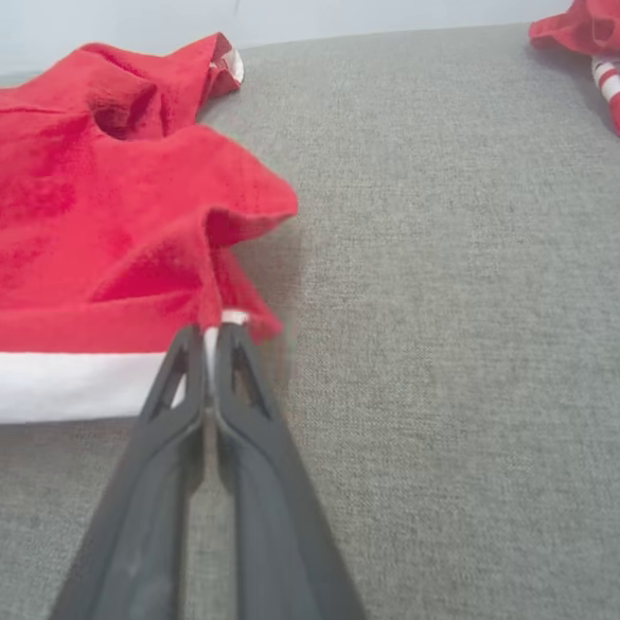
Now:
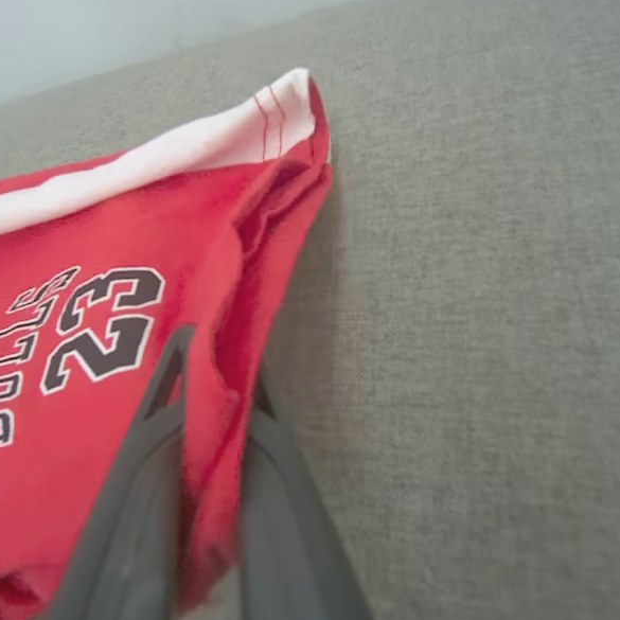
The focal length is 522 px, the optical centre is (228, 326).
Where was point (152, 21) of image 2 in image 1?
[128, 35]
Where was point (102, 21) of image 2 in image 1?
[92, 24]
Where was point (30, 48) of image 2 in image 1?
[30, 27]
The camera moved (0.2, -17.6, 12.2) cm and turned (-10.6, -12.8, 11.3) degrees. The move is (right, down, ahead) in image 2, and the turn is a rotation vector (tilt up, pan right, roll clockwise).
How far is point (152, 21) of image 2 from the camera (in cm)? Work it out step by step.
In image 1: (128, 35)
Lens distortion: small
Corrected for the turn = (128, 35) rotated by (10.6, 12.8, -11.3) degrees = (170, -78)
Shift in y = -78 - 21 = -99 px
Pixels from centre = -78 - 326 = -404 px
Depth = (focal length * move down - pixels from centre * move ahead) / shift = (522 * (-17.6) - (-404) * 12.2) / (-99) = (-9187.2 - (-4928.8)) / (-99) = -4258.4 / (-99) = 43.0 cm
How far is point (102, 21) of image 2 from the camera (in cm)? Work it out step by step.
In image 1: (92, 24)
Lens distortion: small
Corrected for the turn = (92, 24) rotated by (10.6, 12.8, -11.3) degrees = (131, -77)
Shift in y = -77 - 21 = -98 px
Pixels from centre = -77 - 326 = -403 px
Depth = (focal length * move down - pixels from centre * move ahead) / shift = (522 * (-17.6) - (-403) * 12.2) / (-98) = (-9187.2 - (-4916.6)) / (-98) = -4270.6 / (-98) = 43.6 cm
